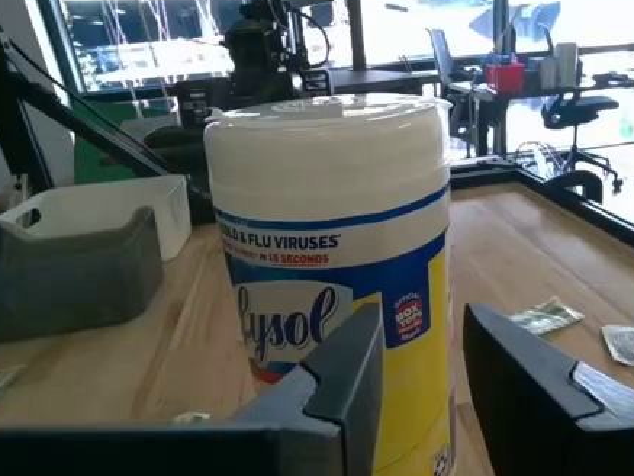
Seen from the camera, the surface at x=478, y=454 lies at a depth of 27.5 centimeters.
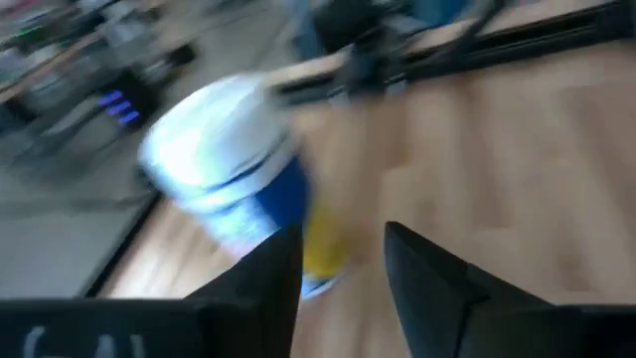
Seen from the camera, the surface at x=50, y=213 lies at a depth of 313.6 centimeters.
